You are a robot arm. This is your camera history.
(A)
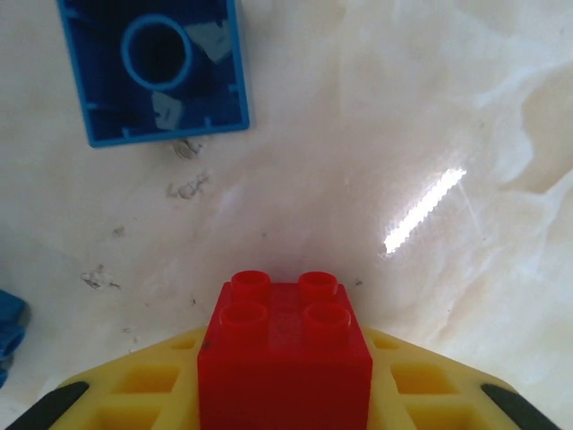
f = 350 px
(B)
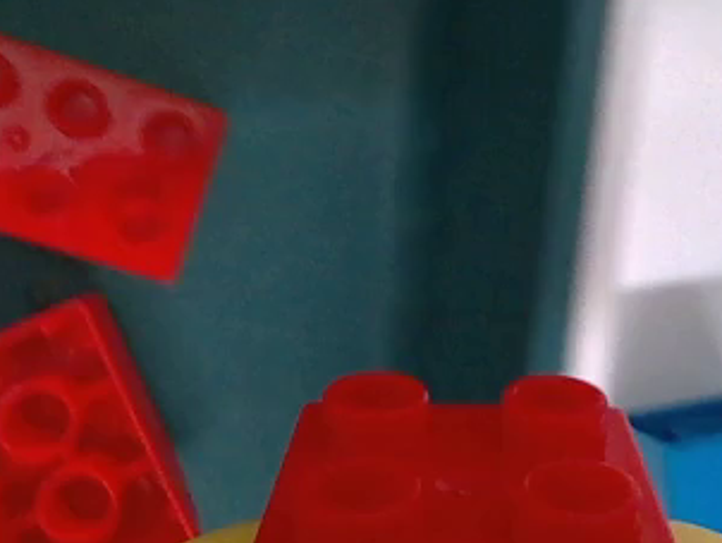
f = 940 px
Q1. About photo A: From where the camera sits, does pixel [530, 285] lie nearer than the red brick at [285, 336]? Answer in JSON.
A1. {"value": false}

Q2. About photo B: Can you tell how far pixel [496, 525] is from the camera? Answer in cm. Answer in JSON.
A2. {"value_cm": 6.9}

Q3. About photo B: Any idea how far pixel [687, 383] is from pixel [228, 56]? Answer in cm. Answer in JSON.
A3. {"value_cm": 11.9}

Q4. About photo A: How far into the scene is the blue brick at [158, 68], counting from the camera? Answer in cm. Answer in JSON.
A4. {"value_cm": 8.0}

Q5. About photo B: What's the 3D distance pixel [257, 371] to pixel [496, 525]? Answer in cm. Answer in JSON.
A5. {"value_cm": 12.5}

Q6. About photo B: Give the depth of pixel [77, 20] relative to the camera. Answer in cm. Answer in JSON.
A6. {"value_cm": 18.3}

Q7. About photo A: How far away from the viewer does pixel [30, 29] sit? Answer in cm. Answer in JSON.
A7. {"value_cm": 8.5}

